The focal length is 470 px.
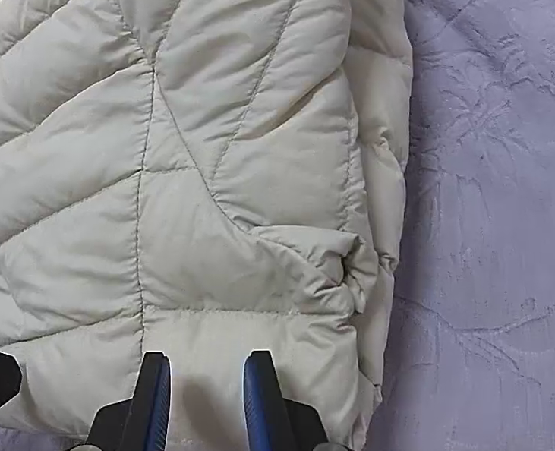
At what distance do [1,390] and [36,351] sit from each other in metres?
0.021

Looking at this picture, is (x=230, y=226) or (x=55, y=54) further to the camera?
(x=55, y=54)

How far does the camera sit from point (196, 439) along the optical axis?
0.142m

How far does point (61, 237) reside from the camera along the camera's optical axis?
162 mm

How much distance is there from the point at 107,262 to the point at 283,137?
0.074 metres

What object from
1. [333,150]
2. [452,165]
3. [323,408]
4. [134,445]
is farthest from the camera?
[452,165]

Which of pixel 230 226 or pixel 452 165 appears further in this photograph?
pixel 452 165

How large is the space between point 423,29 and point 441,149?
0.240 ft

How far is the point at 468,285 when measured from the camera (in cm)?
19.8

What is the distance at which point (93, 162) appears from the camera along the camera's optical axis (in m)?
0.161

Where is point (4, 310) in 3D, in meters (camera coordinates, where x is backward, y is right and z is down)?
(-0.170, -0.114, 0.036)

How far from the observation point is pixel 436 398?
0.619 ft

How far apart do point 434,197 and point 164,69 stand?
0.438 ft

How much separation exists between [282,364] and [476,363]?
0.104 metres

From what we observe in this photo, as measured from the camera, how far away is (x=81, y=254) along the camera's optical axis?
6.21 inches

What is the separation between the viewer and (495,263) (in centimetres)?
19.6

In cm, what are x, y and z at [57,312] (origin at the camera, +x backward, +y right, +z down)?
(-15.6, -8.0, 3.2)

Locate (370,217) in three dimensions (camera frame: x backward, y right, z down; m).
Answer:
(-0.156, 0.032, -0.003)

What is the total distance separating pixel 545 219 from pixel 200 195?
0.515 ft

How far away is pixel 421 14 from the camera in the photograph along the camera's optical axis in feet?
0.780

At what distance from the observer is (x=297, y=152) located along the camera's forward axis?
0.146m

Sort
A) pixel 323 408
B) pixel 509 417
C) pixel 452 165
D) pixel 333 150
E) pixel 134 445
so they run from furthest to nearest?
pixel 452 165, pixel 509 417, pixel 333 150, pixel 323 408, pixel 134 445

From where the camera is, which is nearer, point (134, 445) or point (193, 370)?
point (134, 445)
